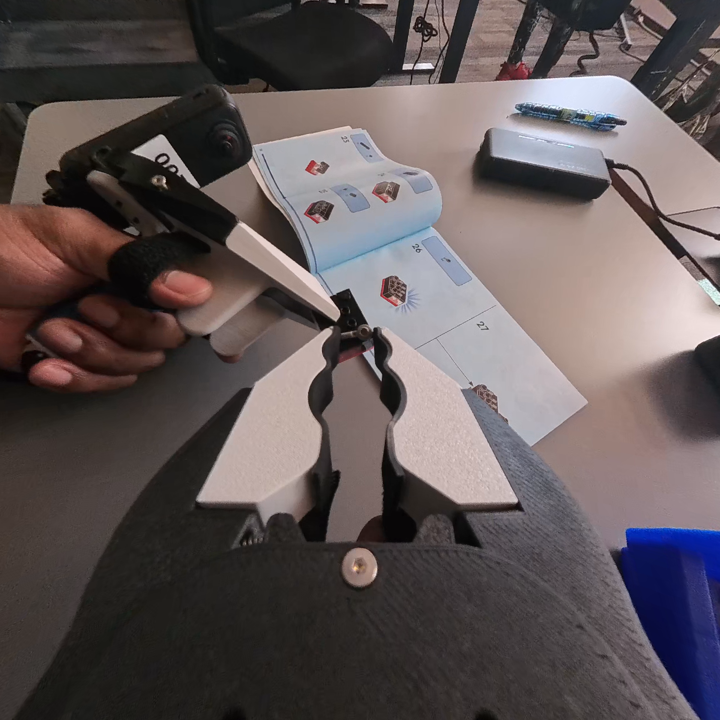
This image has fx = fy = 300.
Can you tell how far pixel (535, 471) is from the camera? Report lengths in meters. Leave out the unit.
=> 0.072
Can you tell how far pixel (629, 396) is from the camera? Report lengths in meters. Leave out the unit.
=> 0.229
Can you tell how far pixel (448, 6) is from the camera? Report lengths in meters. Leave out the unit.
=> 2.501
Can you tell how far pixel (505, 395) is from the camera? Report lengths in meters. Leave out the unit.
=> 0.220
Can you tell how far pixel (528, 335) is from the camera? Report lengths in meters. Leave out the unit.
=> 0.244
Can you tell how far pixel (686, 186) is from the camera? Report lengths in meters. Leave out the unit.
=> 0.351
Is the camera more than 2 m away from pixel (374, 3)? True or false?
=> true
Tell me how far it is between pixel (629, 396) and pixel (528, 335). Report lengths in meters. Leave out the unit.
=> 0.084
